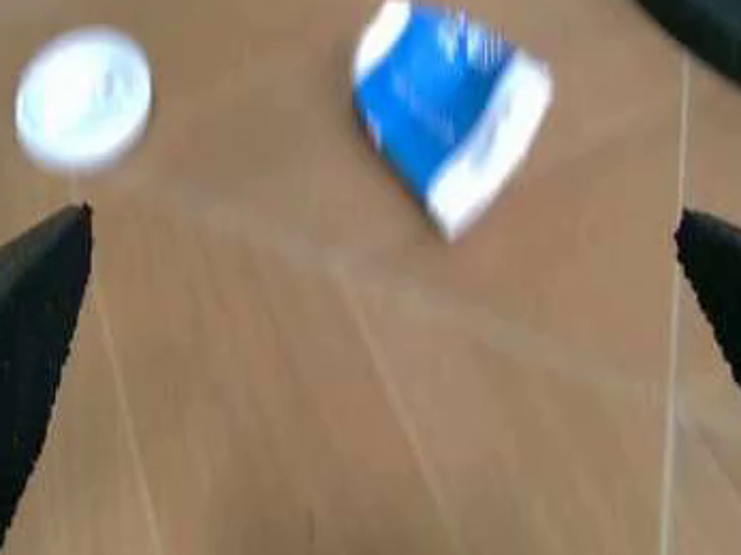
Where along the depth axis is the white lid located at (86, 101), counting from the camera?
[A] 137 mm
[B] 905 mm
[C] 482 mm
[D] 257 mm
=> C
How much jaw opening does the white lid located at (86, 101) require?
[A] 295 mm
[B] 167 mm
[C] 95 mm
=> C
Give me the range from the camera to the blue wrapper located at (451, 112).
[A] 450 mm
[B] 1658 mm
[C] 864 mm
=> A
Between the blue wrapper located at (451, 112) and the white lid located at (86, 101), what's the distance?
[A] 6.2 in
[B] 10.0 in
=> B
